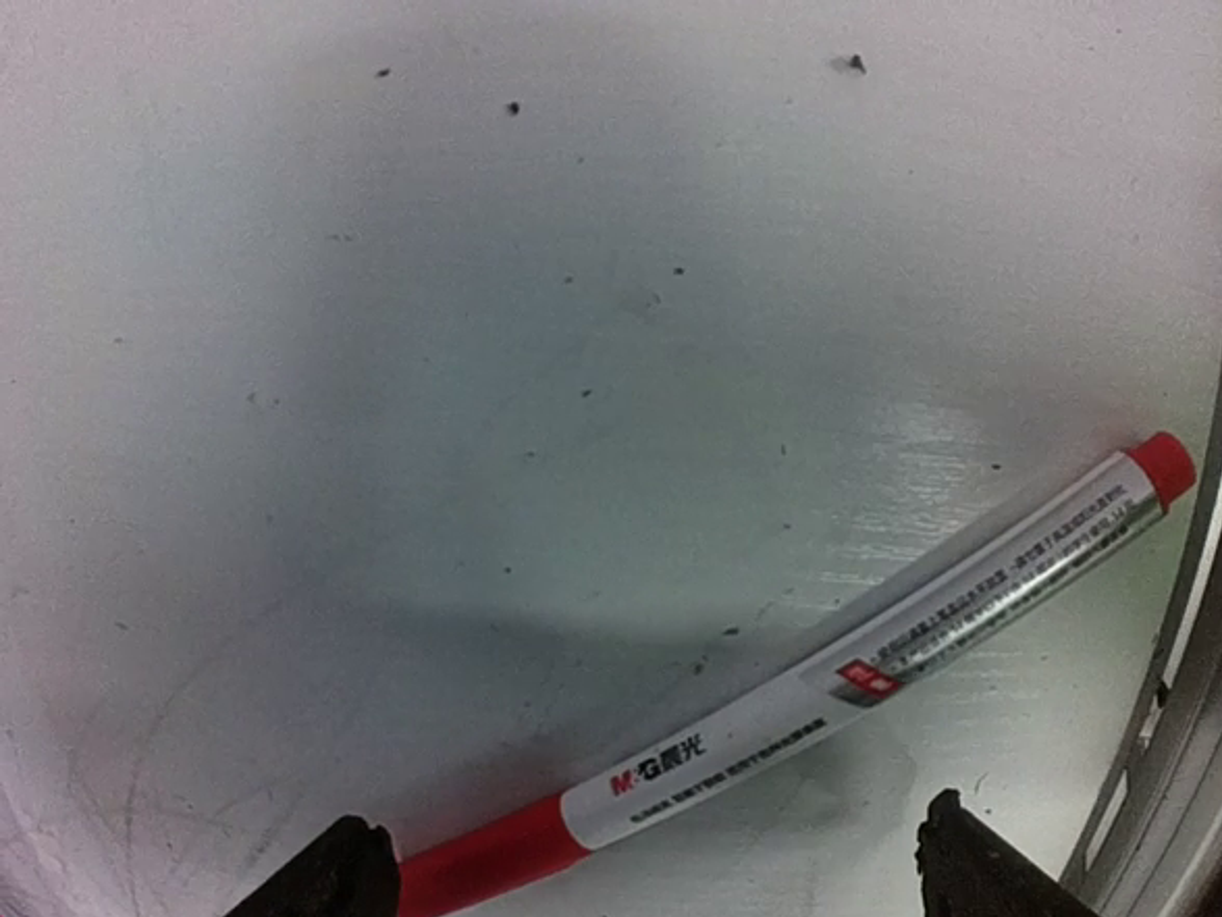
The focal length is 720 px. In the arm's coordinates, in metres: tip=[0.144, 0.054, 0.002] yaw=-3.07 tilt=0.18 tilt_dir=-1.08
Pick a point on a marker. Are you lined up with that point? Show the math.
Marker: at (811, 718)
Spot straight below the gripper: (669, 813)
Error right in the image: about 0.020 m
Error up in the image: about 0.018 m
Image right, in the arm's axes = (cos(yaw), sin(yaw)) = (cos(-3.07), sin(-3.07)) = (-0.997, -0.072)
Image up, in the arm's axes = (-sin(yaw), cos(yaw)) = (0.072, -0.997)
Move = error right * image right + error up * image up = 0.020 * (-0.997, -0.072) + 0.018 * (0.072, -0.997) = (-0.019, -0.019) m
Goal = tip + move = (0.144, 0.054) + (-0.019, -0.019) = (0.125, 0.035) m
Distance to move = sqrt((-0.019)^2 + (-0.019)^2) = 0.027 m
Lined up (within 0.02 m)? 0.027 >= 0.02, so no
